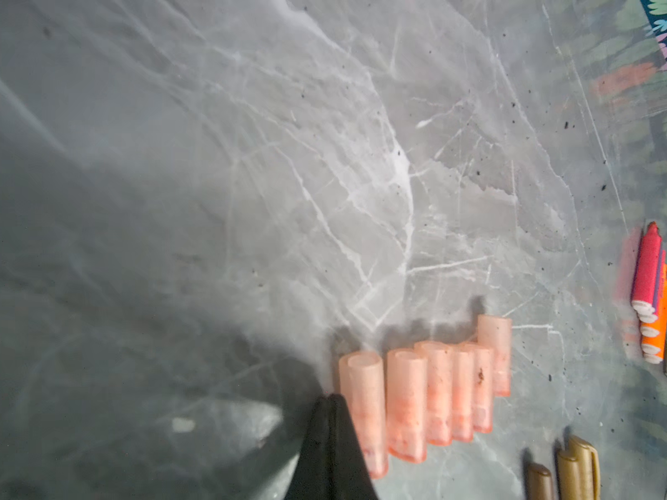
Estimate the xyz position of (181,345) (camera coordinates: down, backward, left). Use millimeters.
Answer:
(24, -75, 41)

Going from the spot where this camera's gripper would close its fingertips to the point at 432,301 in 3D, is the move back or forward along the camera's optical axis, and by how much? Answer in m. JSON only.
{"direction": "forward", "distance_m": 0.035}

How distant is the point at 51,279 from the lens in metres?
0.062

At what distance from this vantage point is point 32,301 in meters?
0.061

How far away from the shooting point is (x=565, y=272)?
213mm

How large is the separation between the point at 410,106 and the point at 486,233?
79 mm

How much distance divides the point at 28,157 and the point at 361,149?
9.3 centimetres

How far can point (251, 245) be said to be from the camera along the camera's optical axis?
8.6 centimetres

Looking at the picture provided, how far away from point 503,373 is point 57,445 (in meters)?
0.166

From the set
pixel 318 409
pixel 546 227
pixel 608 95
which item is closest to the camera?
pixel 318 409

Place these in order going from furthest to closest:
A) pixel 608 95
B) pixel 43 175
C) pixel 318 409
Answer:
pixel 608 95, pixel 318 409, pixel 43 175

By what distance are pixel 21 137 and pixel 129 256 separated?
3.1cm

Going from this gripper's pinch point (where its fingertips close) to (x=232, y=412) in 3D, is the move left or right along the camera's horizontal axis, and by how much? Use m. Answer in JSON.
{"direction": "left", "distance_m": 0.030}

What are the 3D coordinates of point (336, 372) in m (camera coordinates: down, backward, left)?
(0.042, -0.101, -0.001)

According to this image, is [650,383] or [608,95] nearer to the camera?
[608,95]

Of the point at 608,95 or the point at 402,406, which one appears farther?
the point at 608,95

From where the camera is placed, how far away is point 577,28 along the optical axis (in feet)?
0.782

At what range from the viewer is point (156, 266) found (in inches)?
2.87

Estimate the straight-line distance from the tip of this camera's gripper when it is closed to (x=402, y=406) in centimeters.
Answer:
2.6

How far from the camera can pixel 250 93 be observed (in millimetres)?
87

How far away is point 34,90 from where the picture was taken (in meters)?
0.062

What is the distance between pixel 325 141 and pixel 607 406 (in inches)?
13.69

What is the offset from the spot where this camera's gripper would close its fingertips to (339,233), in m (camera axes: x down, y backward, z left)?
(-0.057, -0.008, -0.001)

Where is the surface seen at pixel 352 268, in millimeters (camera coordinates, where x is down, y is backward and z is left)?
(7, -106, -7)

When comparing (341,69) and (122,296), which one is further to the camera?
(341,69)

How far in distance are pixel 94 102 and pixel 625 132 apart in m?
0.458

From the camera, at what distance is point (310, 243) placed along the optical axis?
0.318 feet
